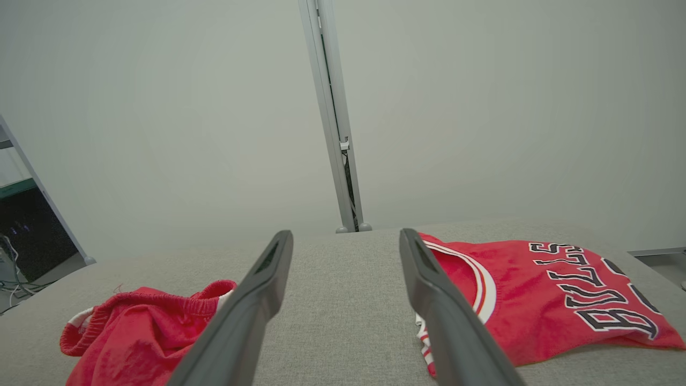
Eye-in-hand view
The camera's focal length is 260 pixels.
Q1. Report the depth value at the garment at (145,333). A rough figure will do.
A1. 208 millimetres

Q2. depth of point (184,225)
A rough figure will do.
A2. 851 millimetres

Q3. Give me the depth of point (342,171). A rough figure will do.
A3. 737 millimetres

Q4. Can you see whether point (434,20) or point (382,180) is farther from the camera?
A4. point (382,180)

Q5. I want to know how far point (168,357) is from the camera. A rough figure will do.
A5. 204 millimetres

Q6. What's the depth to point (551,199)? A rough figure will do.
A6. 704 millimetres

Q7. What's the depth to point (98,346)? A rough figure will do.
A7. 202 millimetres

